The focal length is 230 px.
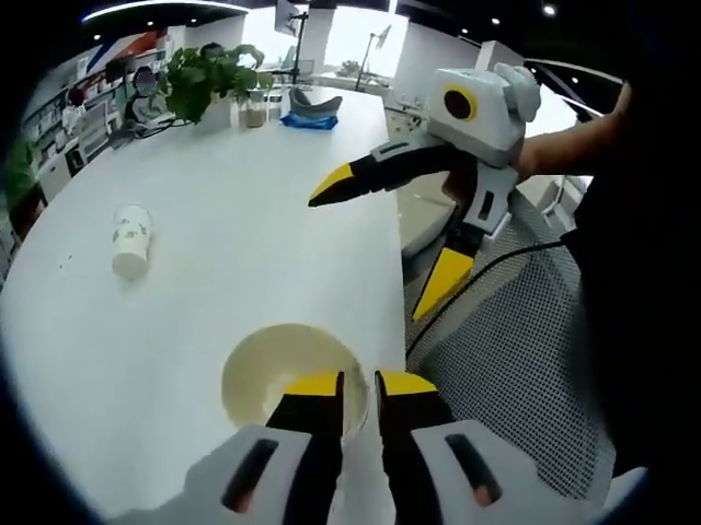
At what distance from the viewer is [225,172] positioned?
0.39m

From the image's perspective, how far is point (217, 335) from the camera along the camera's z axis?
19.5 centimetres

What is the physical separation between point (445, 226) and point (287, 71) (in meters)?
2.10

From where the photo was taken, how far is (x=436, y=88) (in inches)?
4.92

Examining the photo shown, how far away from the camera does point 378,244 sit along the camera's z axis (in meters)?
0.33

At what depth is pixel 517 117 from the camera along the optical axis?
11.2 cm

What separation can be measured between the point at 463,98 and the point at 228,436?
0.32 m

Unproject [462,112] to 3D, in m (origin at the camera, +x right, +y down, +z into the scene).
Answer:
(0.074, -0.104, 0.123)

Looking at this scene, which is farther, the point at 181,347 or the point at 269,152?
the point at 269,152

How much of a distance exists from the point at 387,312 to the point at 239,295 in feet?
0.55

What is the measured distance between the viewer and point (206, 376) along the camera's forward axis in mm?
166

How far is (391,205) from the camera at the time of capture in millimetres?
403

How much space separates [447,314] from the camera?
0.24 m

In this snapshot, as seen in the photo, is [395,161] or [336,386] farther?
[395,161]

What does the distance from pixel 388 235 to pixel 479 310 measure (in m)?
0.18

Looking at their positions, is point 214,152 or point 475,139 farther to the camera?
point 214,152

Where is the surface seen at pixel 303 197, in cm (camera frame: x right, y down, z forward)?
(-8.6, -10.8, 36.8)
